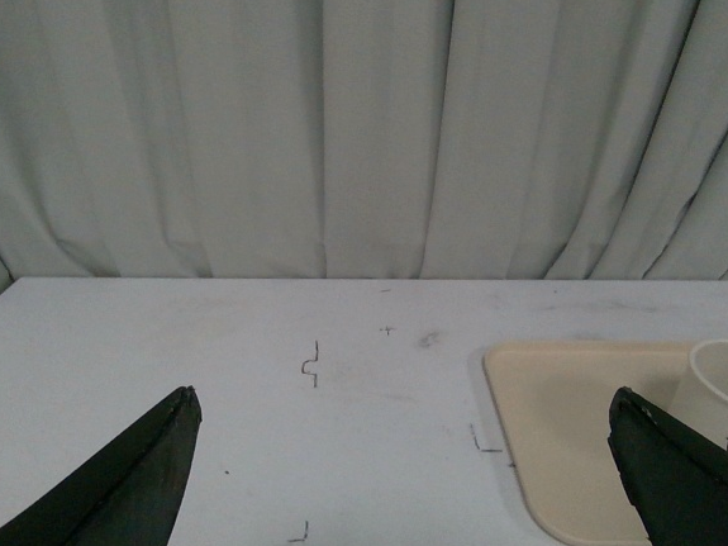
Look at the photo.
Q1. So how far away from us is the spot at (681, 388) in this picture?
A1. The camera sees the spot at (681, 388) at a depth of 382 millimeters.

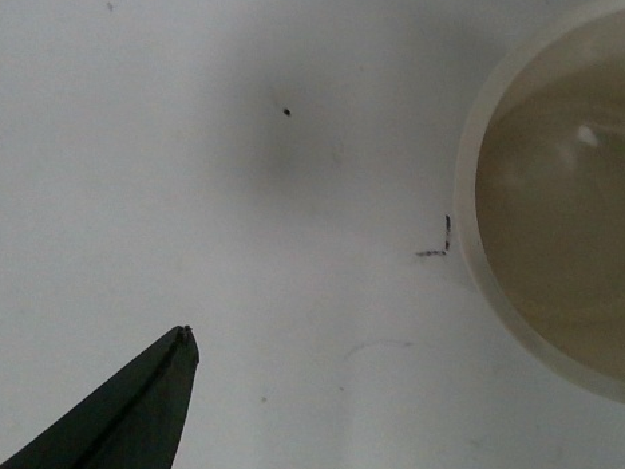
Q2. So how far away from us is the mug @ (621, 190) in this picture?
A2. The camera sees the mug @ (621, 190) at a depth of 180 millimeters.

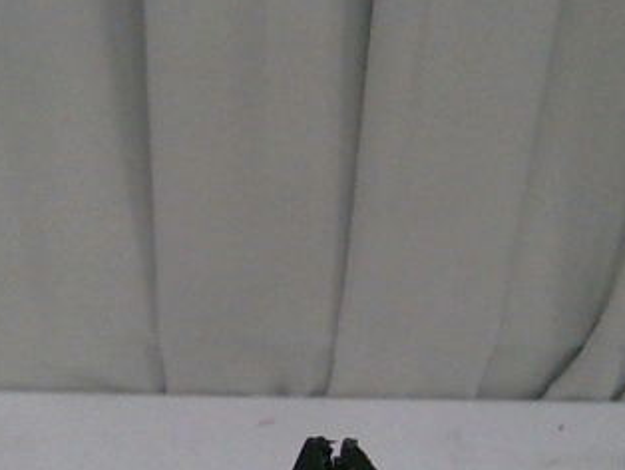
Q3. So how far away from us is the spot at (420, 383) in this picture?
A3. The camera sees the spot at (420, 383) at a depth of 564 millimeters.

